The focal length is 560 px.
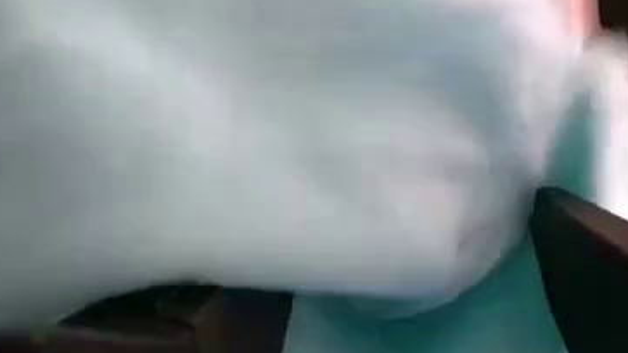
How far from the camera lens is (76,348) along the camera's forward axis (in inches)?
1.62

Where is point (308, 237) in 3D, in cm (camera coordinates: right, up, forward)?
(-0.1, -0.9, 8.6)

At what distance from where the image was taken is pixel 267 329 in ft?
0.288

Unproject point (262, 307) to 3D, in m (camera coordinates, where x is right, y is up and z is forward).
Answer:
(-0.007, -0.019, 0.083)

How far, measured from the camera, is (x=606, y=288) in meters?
0.078

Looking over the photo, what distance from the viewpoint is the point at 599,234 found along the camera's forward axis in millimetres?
81

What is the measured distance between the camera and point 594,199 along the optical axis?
4.01 inches

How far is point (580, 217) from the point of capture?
87 mm

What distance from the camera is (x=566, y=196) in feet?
0.319

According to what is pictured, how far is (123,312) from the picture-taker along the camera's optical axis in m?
0.064

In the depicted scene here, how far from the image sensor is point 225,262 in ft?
0.241

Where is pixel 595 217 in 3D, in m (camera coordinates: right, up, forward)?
(0.045, -0.007, 0.087)
